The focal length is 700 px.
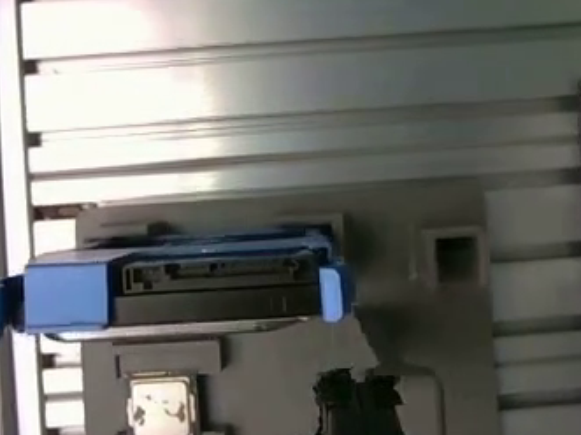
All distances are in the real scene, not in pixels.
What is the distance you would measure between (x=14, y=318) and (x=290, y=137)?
0.187 meters

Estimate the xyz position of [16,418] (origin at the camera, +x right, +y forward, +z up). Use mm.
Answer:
(-146, 384, -107)

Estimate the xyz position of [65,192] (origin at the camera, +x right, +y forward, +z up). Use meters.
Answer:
(-0.120, 0.374, 0.014)

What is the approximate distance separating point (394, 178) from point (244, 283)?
6.73 inches

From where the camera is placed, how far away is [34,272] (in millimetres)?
217

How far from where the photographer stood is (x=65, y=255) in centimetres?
25.1

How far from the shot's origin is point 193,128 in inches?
14.66

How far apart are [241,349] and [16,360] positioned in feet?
0.396

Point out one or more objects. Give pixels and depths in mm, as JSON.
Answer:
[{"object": "grey plate", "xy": [450, 344], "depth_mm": 370}, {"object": "disk", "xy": [215, 285], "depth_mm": 220}, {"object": "small square chip", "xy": [164, 407], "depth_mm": 358}]

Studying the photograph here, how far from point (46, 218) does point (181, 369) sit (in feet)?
0.359

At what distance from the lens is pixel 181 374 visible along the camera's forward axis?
35.9cm

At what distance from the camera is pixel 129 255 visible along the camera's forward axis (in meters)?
0.241

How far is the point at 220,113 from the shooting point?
0.370 metres

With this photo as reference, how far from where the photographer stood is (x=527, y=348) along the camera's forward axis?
1.227ft

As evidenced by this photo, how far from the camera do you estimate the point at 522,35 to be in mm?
365
